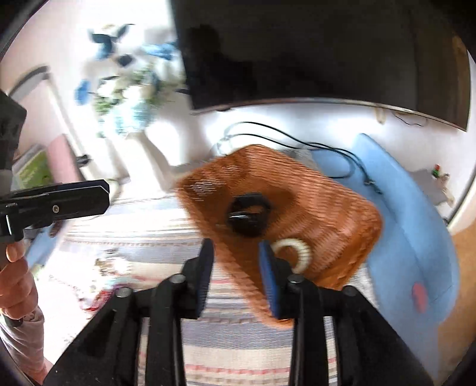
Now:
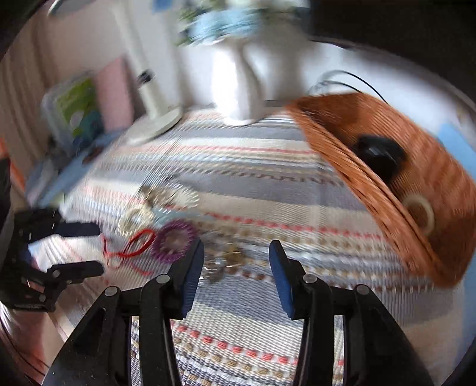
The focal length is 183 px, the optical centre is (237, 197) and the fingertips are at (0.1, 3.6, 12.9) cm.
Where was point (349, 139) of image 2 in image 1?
[228, 202]
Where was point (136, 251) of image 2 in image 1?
[100, 306]
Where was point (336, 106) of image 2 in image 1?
[224, 168]
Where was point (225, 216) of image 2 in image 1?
[148, 278]
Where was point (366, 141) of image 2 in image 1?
[241, 201]
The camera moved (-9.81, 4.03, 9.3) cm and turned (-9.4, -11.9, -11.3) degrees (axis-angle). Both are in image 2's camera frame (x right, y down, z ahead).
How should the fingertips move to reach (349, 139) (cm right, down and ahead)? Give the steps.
Match in image 1: (228, 202)
Lens distortion: too large to triangulate
Depth by eye: about 23.0 cm
Right of the camera: about 17.0 cm
Down from the camera: about -8.8 cm
Offset = (right, down, depth) - fingertips = (17.0, -8.8, 23.0) - (0.1, 3.6, 12.9) = (16.9, -12.4, 10.1) cm
Between the fingers? no
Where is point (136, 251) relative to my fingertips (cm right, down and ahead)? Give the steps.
Match in image 1: (100, 306)
Lens distortion: too large to triangulate
Depth by eye: about 18.1 cm
Right of the camera: about -11.6 cm
Down from the camera: about 6.2 cm
Offset = (right, down, depth) - fingertips = (-11.6, 6.2, 18.1) - (0.1, 3.6, 12.9) = (-11.7, 2.6, 5.2) cm
Between the fingers? no
